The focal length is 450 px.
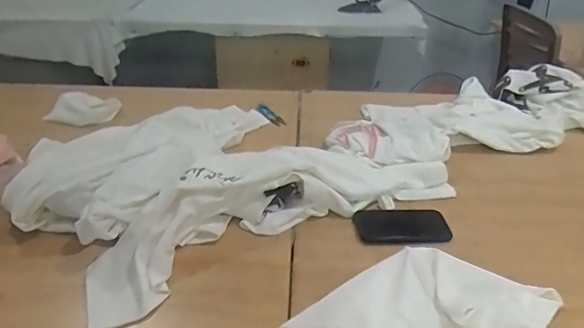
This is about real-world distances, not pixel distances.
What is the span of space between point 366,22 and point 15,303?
176.4 cm

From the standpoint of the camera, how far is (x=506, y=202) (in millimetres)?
803

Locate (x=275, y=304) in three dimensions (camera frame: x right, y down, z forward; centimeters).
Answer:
(-2.3, 19.3, 62.1)

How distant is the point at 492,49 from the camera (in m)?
2.64

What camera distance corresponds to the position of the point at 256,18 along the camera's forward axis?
1994 mm

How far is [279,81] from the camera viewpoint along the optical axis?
2.15 m

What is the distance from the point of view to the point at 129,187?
72.0 centimetres

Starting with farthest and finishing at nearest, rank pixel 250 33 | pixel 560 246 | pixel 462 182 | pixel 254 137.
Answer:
pixel 250 33 > pixel 254 137 > pixel 462 182 > pixel 560 246

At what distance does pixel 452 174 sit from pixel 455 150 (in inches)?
4.10

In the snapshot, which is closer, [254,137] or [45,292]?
[45,292]

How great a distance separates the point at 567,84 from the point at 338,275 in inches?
32.24

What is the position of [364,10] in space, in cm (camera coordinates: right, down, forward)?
(32.6, -69.1, 203.0)

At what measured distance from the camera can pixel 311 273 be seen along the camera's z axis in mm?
675

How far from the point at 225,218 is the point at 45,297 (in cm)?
28.4

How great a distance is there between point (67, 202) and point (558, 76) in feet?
3.68

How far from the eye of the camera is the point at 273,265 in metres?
0.68

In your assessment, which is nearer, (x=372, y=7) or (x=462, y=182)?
(x=462, y=182)

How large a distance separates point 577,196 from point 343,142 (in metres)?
0.44

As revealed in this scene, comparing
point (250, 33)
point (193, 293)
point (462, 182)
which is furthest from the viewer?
point (250, 33)

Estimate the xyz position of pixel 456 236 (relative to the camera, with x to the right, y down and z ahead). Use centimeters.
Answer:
(27.0, 11.9, 73.9)

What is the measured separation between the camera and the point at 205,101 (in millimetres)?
1208

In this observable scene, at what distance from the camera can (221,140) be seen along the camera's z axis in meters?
0.97

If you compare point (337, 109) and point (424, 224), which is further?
point (337, 109)
